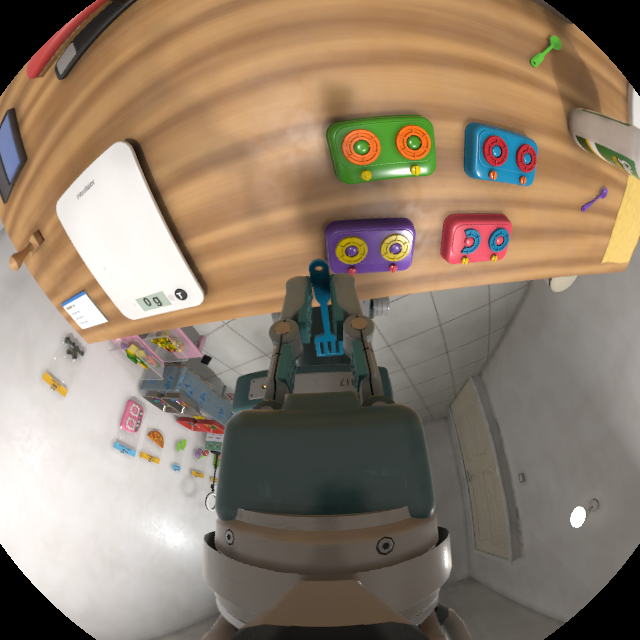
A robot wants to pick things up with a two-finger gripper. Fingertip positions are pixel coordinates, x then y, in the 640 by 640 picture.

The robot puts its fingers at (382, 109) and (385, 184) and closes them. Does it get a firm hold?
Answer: Yes

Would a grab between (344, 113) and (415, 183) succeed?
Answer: Yes

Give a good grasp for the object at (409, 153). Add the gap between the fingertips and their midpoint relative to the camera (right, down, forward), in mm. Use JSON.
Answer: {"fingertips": [[376, 105], [388, 188]], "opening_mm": 78, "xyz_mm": [54, -146, 157]}

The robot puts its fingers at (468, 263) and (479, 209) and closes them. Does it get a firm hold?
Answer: Yes

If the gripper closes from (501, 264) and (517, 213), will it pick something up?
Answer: No

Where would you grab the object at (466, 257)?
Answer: [[470, 265], [481, 206]]

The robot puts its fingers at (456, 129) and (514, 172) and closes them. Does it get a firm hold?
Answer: No

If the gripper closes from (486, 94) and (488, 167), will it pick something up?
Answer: No

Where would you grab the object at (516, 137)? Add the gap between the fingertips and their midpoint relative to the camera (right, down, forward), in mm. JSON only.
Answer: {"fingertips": [[497, 189], [503, 120]], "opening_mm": 78, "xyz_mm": [180, -163, 142]}

